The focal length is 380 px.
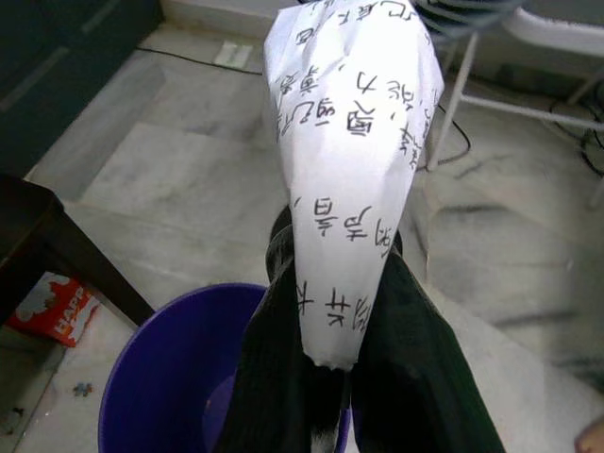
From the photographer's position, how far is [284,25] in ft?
0.260

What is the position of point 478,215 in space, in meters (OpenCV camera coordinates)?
(0.411, -0.018, 0.890)

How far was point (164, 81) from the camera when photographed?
108.9 cm

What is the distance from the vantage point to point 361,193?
0.058m

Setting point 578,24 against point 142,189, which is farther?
point 142,189

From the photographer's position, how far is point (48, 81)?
0.903 meters

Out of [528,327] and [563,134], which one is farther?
[563,134]

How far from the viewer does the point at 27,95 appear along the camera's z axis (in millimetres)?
866

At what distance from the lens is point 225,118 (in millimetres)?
1019

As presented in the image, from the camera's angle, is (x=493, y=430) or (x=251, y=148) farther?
(x=251, y=148)

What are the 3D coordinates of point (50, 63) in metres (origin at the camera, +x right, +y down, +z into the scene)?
(-0.585, -0.373, 0.895)

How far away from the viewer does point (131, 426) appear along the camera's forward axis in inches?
16.80

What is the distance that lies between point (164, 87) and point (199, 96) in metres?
0.108

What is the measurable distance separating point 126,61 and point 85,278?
0.877 metres

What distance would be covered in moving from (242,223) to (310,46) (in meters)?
0.808

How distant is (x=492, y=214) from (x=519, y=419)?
1.407ft

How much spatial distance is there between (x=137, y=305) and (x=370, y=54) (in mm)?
649

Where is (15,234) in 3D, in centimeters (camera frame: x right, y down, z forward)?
(-27.2, 1.0, 36.5)

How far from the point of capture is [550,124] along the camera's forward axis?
3.434 feet

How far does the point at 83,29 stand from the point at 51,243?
0.797 m

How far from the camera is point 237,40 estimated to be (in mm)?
1196

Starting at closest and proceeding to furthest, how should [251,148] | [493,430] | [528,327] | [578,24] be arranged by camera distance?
[493,430] < [578,24] < [528,327] < [251,148]

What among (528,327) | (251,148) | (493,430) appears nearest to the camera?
(493,430)
